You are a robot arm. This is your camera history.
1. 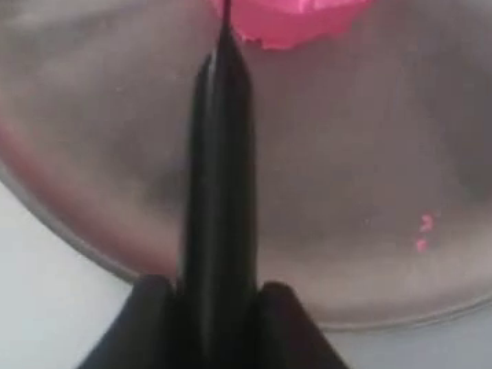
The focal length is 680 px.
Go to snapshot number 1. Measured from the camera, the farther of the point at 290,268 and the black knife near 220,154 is the point at 290,268.
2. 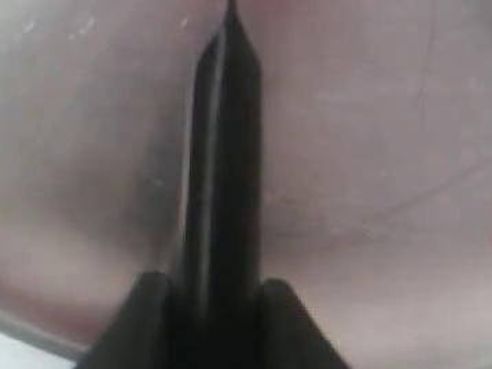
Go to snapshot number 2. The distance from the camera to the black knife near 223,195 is 11.8 centimeters.
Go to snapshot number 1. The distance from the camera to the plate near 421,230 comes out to 21.7 centimeters.
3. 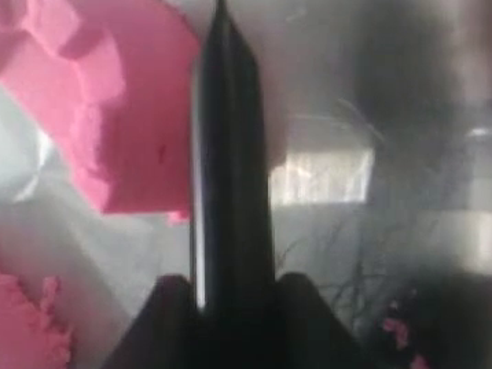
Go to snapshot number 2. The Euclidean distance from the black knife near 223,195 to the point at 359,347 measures 4.0 centimeters.
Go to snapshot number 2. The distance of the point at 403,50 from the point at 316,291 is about 5.0 centimeters.
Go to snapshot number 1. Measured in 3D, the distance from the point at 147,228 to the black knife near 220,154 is 9.1 centimeters.
